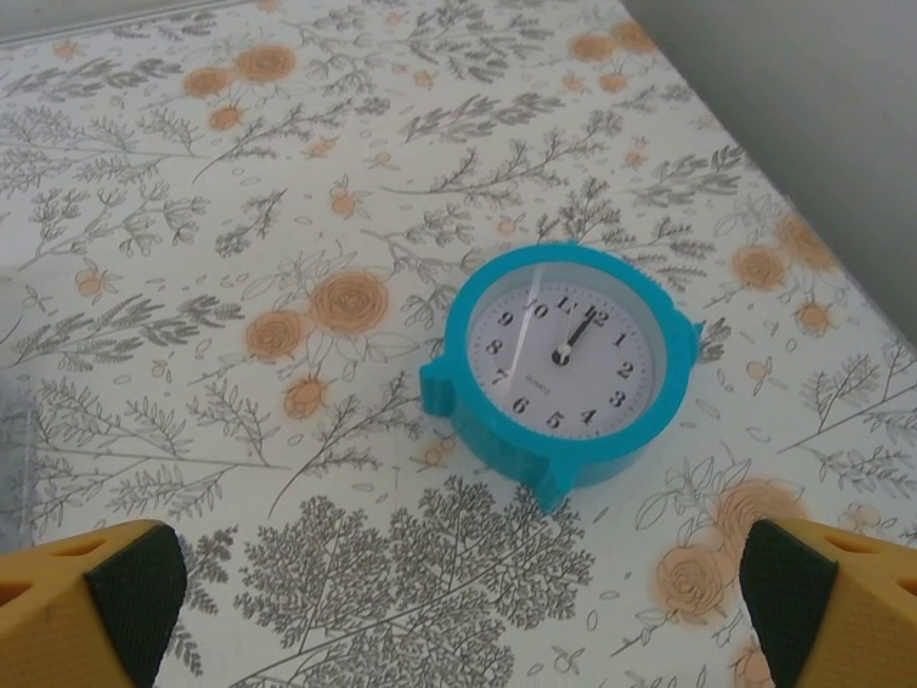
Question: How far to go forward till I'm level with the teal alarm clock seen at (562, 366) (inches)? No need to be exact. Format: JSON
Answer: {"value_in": 6}

